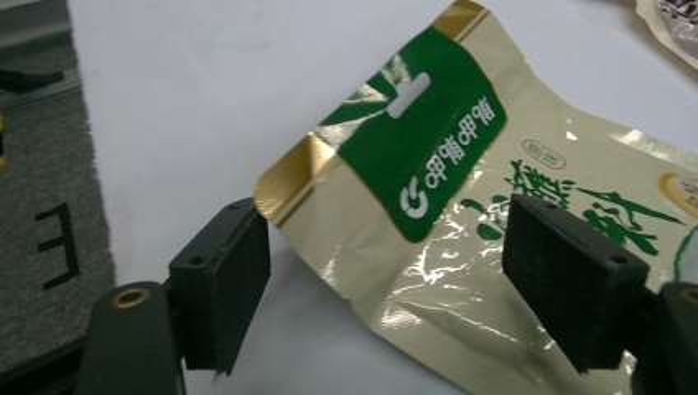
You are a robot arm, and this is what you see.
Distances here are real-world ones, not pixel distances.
The straight-line distance between pixel (631, 201) and pixel (69, 135) is 119 cm.
The camera depth at pixel (236, 92) is 16 cm.
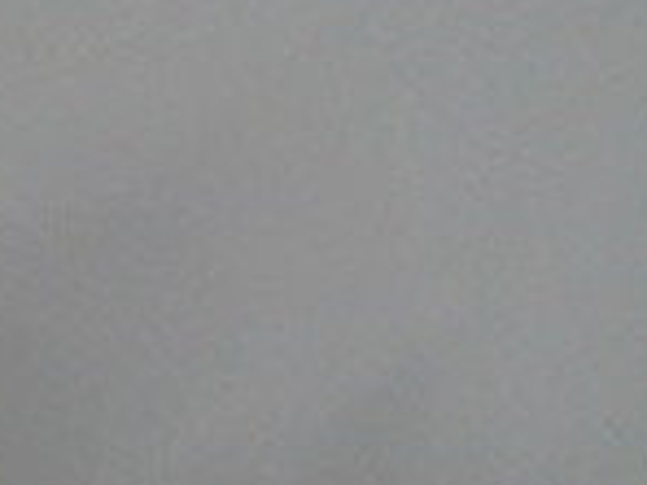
The straight-line distance between pixel (163, 28) and pixel (120, 19) is 1 cm.
The camera depth at pixel (181, 58) is 21 cm.
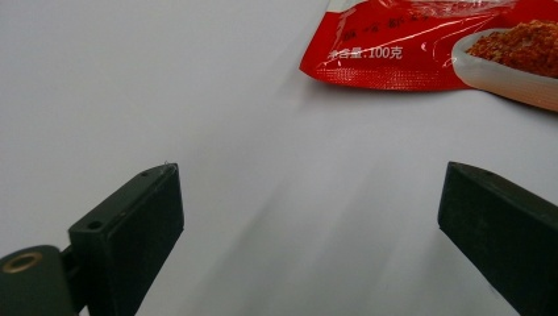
The straight-line distance between pixel (295, 303) and pixel (525, 186) is 11 cm.
The camera depth at pixel (503, 69) is 13 cm.
